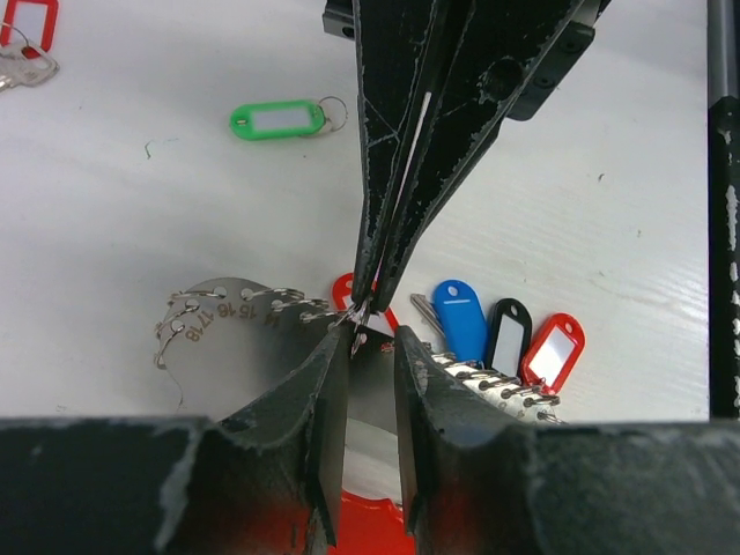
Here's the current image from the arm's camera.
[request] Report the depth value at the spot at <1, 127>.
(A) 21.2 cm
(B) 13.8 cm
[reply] (A)
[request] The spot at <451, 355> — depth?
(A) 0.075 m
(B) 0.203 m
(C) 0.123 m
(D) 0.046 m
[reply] (B)
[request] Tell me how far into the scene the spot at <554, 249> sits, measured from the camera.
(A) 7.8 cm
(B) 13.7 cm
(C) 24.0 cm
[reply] (C)
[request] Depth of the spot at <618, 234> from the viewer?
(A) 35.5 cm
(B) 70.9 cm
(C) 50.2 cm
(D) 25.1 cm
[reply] (D)
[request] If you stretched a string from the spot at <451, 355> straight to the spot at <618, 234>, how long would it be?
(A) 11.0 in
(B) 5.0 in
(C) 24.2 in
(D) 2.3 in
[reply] (B)
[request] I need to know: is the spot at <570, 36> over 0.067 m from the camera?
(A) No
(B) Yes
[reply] (B)
